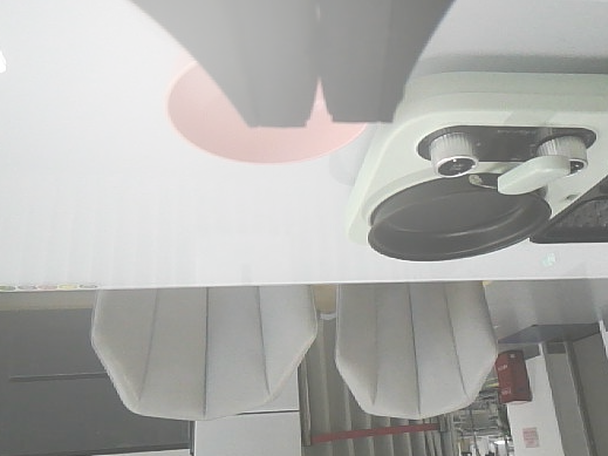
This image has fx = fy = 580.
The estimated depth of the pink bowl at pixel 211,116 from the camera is 40.6 centimetres.
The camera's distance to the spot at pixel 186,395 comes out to 131.7 centimetres.
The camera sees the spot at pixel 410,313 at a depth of 184.4 centimetres.
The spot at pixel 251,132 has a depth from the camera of 42.2 centimetres.
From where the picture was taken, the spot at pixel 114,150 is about 51.7 centimetres away.
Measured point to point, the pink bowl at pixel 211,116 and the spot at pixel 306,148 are 7.0 centimetres apart.
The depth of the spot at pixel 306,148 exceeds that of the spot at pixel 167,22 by 34.1 centimetres.
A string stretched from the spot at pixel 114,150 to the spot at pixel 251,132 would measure 15.8 centimetres.
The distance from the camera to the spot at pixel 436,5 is 7.7 centimetres.
